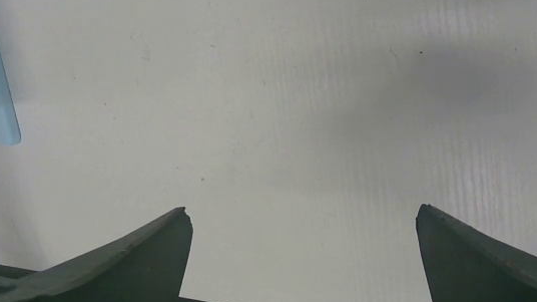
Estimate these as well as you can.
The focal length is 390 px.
Q: Quick one: fingertip distance to the light blue case near (2, 127)? Measure in cm.
A: Approximately 44.0 centimeters.
